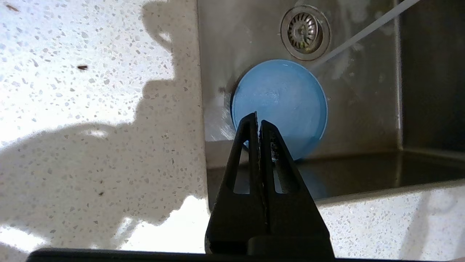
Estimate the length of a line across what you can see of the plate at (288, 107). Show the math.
Actual size ≈ 19.9 cm
Endpoints: (239, 82), (326, 127)
Apparent size = √((326 − 239)² + (127 − 82)²) = 98 px
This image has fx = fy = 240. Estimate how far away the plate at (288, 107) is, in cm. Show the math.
Distance from the camera = focal length × actual size / apparent size = 240 × 19.9 / 98 = 48.7 cm
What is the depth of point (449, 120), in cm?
45.4
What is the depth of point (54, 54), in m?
0.20
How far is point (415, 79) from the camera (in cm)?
51.2
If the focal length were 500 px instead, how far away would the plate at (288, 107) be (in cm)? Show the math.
Distance from the camera = focal length × actual size / apparent size = 500 × 19.9 / 98 = 101.5 cm
